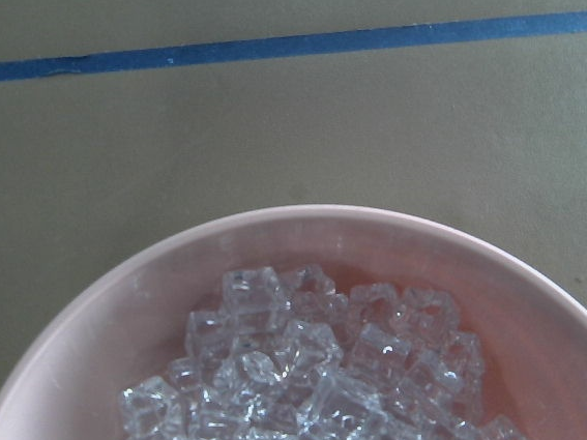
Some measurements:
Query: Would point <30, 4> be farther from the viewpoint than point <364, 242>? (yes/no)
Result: yes
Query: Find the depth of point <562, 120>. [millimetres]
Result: 226
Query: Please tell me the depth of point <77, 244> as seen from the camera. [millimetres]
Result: 240
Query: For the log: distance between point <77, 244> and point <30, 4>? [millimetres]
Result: 127
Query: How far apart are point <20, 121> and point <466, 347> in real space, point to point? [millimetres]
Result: 237
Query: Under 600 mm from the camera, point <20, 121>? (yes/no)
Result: yes
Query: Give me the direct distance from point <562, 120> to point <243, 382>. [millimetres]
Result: 189
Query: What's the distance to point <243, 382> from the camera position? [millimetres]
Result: 182
